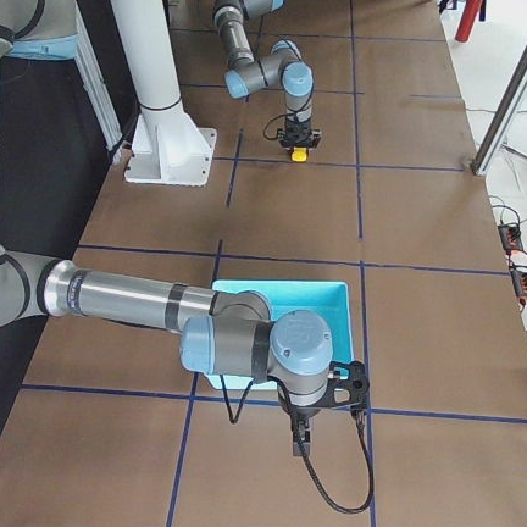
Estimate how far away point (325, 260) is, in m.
1.247
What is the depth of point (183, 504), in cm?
90.0
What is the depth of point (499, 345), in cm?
109.8
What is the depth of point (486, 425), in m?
0.989
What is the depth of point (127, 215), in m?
1.346
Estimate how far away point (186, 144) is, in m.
1.419
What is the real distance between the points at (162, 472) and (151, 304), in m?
0.435
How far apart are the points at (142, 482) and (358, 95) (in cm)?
145.5
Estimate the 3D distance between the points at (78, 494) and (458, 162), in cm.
139.7
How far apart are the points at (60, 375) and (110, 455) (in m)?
0.237
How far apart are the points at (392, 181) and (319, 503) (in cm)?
96.1
